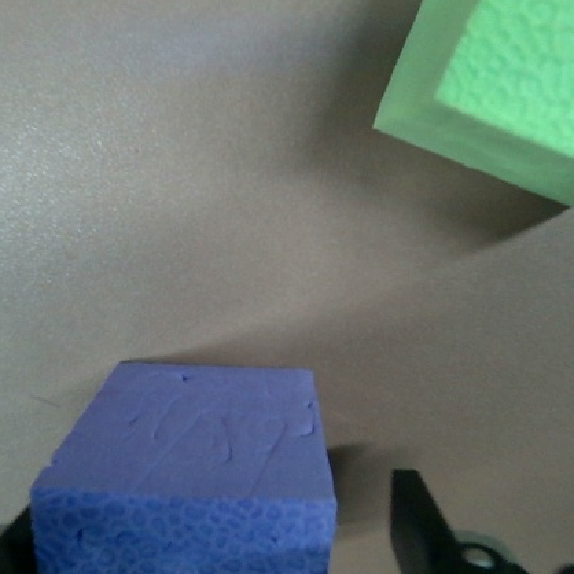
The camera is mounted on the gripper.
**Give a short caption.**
Two textured blocks near a gripper

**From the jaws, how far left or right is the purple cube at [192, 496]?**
Around 0.005 m left.

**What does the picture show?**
Two foam-like blocks with textured sides sit on a plain greyish-beige surface, with dark gripper parts visible at the bottom edge.

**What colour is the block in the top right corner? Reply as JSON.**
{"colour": "green"}

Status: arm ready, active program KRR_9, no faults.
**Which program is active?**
KRR_9

